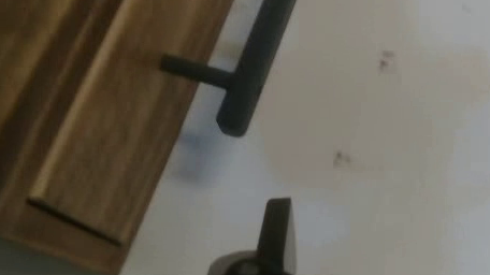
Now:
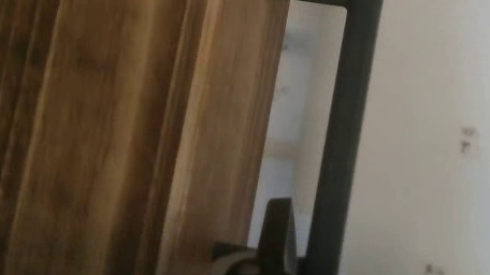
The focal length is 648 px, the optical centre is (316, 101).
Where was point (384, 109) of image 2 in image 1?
[321, 29]
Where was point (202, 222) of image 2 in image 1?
[158, 17]
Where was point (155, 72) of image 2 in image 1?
out of view
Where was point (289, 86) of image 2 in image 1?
[246, 4]
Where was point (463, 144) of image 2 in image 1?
[382, 63]
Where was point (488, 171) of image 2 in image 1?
[399, 85]
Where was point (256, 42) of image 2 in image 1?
out of view
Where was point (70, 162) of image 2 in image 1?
out of view
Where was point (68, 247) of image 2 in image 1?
out of view
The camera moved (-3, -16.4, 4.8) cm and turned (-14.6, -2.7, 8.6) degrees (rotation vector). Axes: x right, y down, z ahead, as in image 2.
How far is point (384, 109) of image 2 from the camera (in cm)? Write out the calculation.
Same point in image 1: (321, 29)
Lens distortion: small
With the camera's turn undone = (321, 29) rotated by (14.6, 2.7, -8.6) degrees = (328, -149)
Parallax in y = -149 - 109 = -258 px
Pixels from centre = -149 - 101 = -250 px
Depth = (focal length * move down - pixels from centre * move ahead) / parallax = (648 * (-16.4) - (-250) * 4.8) / (-258) = (-10627.2 - (-1200)) / (-258) = -9427.2 / (-258) = 36.5 cm
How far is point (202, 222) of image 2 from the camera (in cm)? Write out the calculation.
Same point in image 1: (158, 17)
Lens distortion: small
With the camera's turn undone = (158, 17) rotated by (14.6, 2.7, -8.6) degrees = (157, -133)
Parallax in y = -133 - 222 = -355 px
Pixels from centre = -133 - 101 = -234 px
Depth = (focal length * move down - pixels from centre * move ahead) / parallax = (648 * (-16.4) - (-234) * 4.8) / (-355) = (-10627.2 - (-1123.2)) / (-355) = -9504 / (-355) = 26.8 cm
